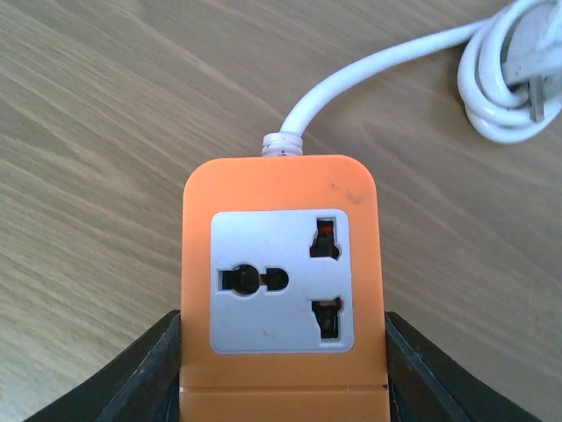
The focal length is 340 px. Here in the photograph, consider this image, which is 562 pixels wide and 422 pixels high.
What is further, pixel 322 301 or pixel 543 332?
pixel 543 332

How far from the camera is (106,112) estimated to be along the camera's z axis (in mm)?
129

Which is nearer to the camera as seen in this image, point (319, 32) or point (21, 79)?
point (21, 79)

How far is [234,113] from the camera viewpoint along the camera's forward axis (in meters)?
0.138

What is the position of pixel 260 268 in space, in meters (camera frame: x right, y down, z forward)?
(-0.005, 0.013, 0.081)

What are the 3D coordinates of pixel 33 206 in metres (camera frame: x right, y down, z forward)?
(-0.086, -0.002, 0.118)

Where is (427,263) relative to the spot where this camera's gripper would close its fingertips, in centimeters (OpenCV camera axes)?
(5.9, -1.2, 4.6)

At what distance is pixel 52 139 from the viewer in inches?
4.85

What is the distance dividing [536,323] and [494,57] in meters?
0.113

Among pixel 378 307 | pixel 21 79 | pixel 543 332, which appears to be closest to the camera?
pixel 378 307

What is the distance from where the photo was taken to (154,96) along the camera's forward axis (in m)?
0.133

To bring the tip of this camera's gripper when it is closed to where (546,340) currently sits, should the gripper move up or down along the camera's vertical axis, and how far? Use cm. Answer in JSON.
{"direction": "down", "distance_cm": 2.2}

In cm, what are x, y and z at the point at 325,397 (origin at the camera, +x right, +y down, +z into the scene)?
(1.0, 4.1, 7.6)

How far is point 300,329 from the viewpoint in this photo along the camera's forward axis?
78 mm

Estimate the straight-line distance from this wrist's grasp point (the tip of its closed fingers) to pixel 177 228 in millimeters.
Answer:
56

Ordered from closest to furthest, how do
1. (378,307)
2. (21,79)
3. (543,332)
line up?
(378,307) < (21,79) < (543,332)

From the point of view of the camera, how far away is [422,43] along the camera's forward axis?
15.2 centimetres

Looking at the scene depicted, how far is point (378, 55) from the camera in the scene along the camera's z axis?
140mm

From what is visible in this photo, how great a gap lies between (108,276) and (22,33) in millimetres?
97

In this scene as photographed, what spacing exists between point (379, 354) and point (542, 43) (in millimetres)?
137

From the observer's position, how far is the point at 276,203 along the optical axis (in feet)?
0.277

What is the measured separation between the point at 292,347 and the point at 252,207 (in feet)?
0.111

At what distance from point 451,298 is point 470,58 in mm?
102

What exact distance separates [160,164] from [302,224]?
2.81 inches

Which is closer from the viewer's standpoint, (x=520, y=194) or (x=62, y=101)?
(x=62, y=101)

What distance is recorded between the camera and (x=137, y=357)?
0.210 ft

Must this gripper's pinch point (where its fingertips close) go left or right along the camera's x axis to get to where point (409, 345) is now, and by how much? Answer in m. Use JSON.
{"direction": "right", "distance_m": 0.026}
